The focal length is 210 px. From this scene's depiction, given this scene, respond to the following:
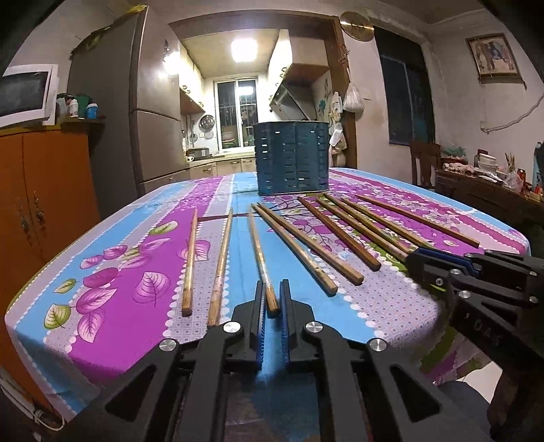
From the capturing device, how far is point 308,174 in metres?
0.384

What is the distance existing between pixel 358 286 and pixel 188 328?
0.373 feet

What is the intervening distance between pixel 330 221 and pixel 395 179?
5.974ft

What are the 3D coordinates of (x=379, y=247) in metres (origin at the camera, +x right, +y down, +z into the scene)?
(0.103, 0.015, 0.180)

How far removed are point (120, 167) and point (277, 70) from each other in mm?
2221

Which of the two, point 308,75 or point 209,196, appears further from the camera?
point 308,75

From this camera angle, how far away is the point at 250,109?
3.295 metres

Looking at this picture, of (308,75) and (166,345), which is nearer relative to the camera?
(166,345)

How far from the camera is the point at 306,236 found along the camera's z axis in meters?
0.204

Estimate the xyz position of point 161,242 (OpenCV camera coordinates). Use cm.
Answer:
(-12.8, 1.3, 22.2)

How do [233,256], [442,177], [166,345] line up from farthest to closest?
[442,177]
[233,256]
[166,345]

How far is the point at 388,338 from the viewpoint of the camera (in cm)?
8.7

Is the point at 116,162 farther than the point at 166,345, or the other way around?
the point at 116,162

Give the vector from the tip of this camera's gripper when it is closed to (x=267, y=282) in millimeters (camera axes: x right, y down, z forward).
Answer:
(-3, 0, 12)

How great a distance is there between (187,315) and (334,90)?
6.516 feet

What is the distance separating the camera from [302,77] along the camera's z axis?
1.793 m

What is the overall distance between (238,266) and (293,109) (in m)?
2.746

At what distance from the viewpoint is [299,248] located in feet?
0.586

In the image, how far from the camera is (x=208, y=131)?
10.509 ft

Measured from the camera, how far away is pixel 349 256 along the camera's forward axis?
0.171 m

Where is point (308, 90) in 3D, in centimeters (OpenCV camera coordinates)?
(44.3, -168.3, 206.7)

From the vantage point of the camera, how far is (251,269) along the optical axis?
164 millimetres

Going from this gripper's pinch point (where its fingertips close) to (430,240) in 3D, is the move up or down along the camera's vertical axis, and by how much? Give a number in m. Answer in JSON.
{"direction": "up", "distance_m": 0.025}

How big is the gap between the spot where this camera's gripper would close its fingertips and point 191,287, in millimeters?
60

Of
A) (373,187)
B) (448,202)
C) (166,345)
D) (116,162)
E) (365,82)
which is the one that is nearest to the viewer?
(166,345)

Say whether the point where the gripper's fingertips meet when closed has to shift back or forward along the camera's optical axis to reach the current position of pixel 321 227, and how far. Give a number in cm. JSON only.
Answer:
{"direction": "forward", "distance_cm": 10.3}

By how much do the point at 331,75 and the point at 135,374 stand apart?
6.949ft
